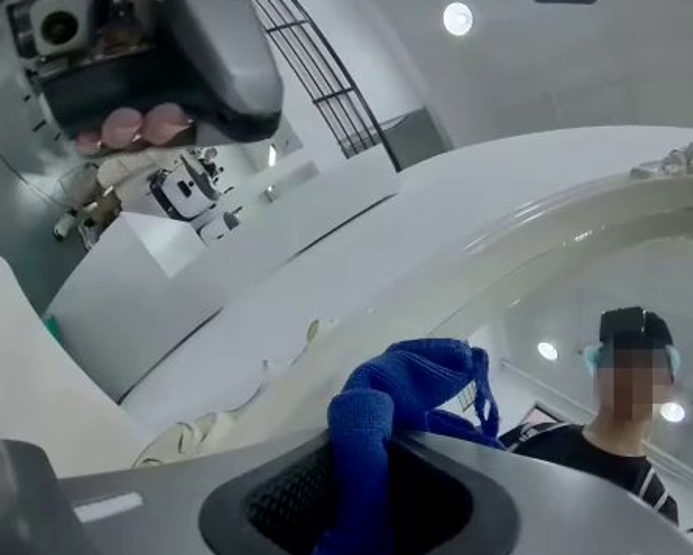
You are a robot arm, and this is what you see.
What's nearer the camera in this picture, the spot at pixel (346, 441) or the spot at pixel (343, 91)?
the spot at pixel (346, 441)

Of the spot at pixel (354, 106) and the cloth at (366, 521), which one is farther from the camera?
the spot at pixel (354, 106)

Figure out whether the spot at pixel (354, 470) or the spot at pixel (226, 491) is nearer the camera.
the spot at pixel (226, 491)

Estimate the camera's range to the spot at pixel (478, 243). I need it in metres.
approximately 0.180 meters

depth of the spot at pixel (204, 287)
I need it in metres.
approximately 0.980 meters

What is the Euclidean distance between the spot at pixel (343, 91) and the cloth at (366, 521) in metres?
approximately 4.567 meters

